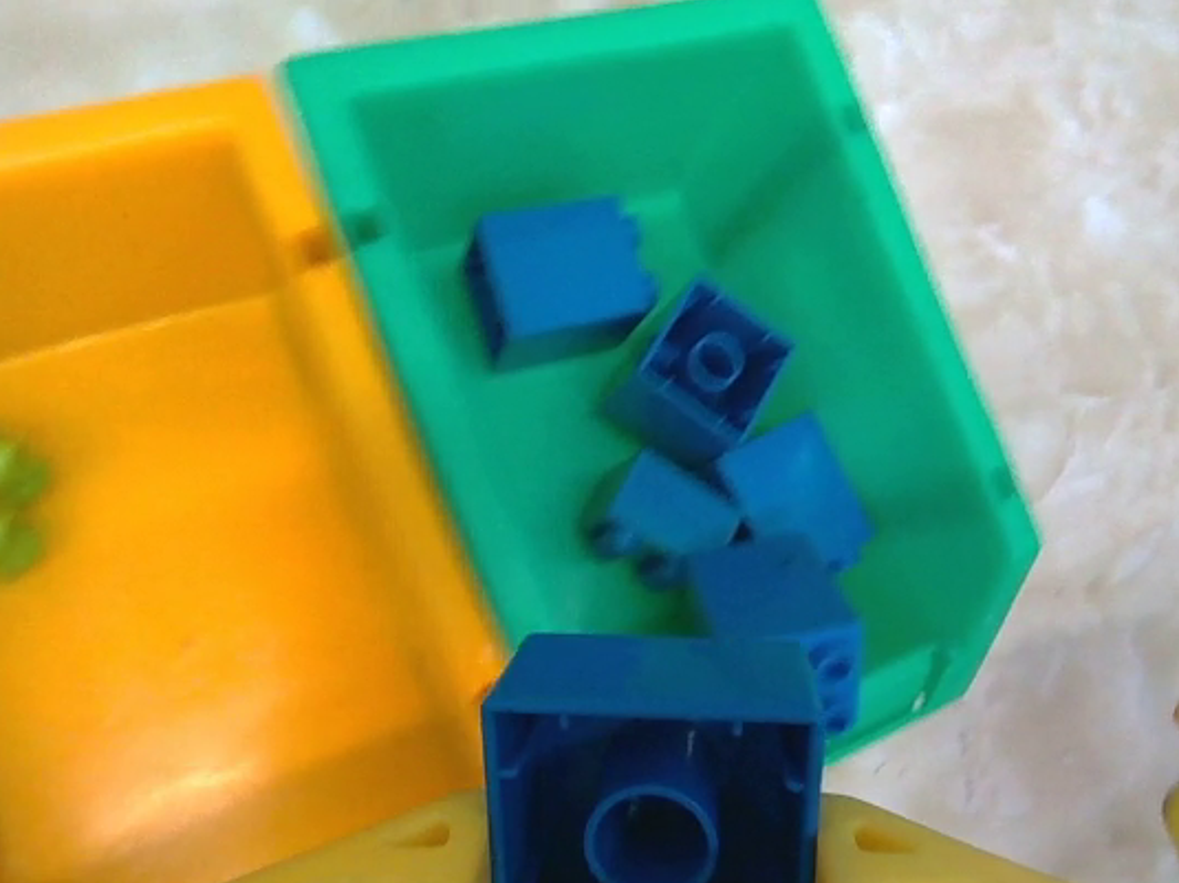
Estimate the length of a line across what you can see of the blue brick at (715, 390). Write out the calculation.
Real span ≈ 3.2 cm
Opposite edges: (653, 345), (754, 419)
Span in the image = √((754 − 653)² + (419 − 345)²) = 125 px
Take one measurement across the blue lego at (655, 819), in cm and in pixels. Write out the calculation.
Real span ≈ 2.9 cm
Opposite edges: (490, 813), (816, 825)
Span in the image = √((816 − 490)² + (825 − 813)²) = 326 px
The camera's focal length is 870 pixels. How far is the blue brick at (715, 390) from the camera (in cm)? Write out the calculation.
Distance = focal length × real span ÷ span in the image = 870 × 3.2 ÷ 125 = 22.3 cm
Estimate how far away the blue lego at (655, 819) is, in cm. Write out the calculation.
Distance = focal length × real span ÷ span in the image = 870 × 2.9 ÷ 326 = 7.7 cm
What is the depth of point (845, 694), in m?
0.194
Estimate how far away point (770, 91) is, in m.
0.201
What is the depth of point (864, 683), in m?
0.218
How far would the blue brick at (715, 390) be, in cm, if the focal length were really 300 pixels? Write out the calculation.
Distance = focal length × real span ÷ span in the image = 300 × 3.2 ÷ 125 = 7.7 cm
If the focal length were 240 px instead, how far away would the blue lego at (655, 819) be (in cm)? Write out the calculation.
Distance = focal length × real span ÷ span in the image = 240 × 2.9 ÷ 326 = 2.1 cm
